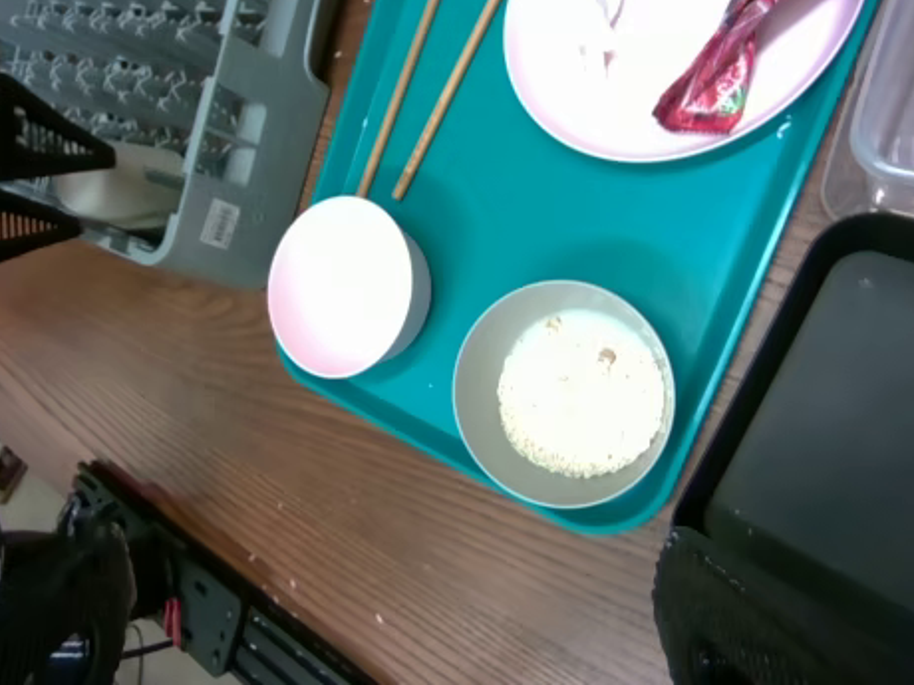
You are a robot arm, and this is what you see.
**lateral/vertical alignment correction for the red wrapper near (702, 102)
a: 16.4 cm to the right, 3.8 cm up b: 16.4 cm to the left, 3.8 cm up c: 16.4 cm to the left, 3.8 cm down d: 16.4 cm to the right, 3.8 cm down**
a: 16.4 cm to the right, 3.8 cm up

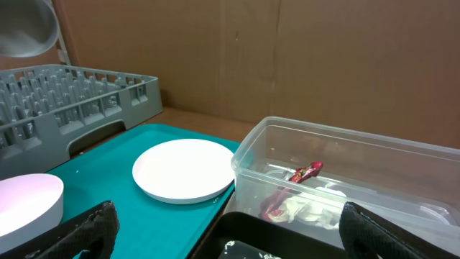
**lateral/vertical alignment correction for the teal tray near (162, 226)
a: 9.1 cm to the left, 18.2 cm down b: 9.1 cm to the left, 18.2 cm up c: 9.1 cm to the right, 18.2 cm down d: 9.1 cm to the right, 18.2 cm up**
a: 9.1 cm to the left, 18.2 cm down

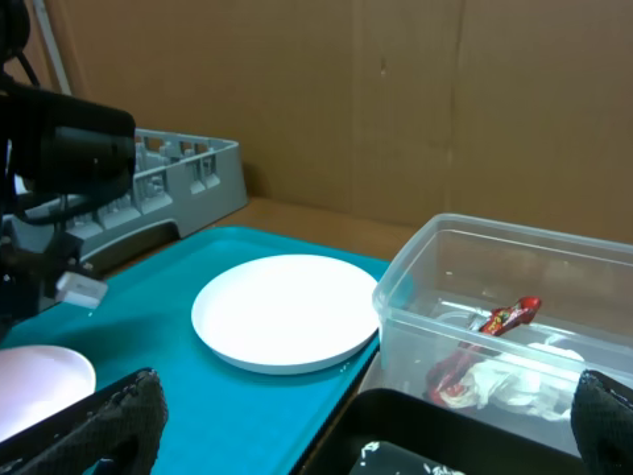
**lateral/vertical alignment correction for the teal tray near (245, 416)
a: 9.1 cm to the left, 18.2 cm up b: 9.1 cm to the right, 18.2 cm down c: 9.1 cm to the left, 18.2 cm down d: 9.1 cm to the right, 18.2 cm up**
c: 9.1 cm to the left, 18.2 cm down

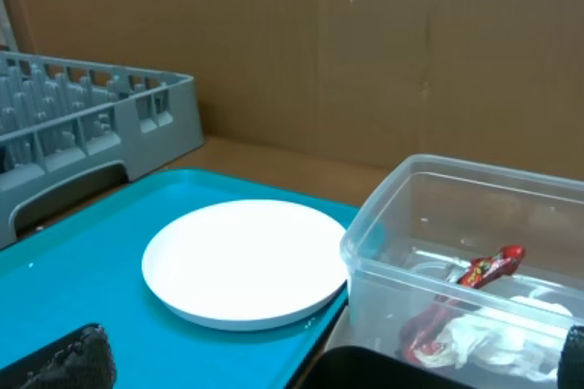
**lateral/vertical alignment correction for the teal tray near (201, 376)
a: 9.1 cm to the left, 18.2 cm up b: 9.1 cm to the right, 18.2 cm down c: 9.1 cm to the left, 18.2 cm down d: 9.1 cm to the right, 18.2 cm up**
c: 9.1 cm to the left, 18.2 cm down

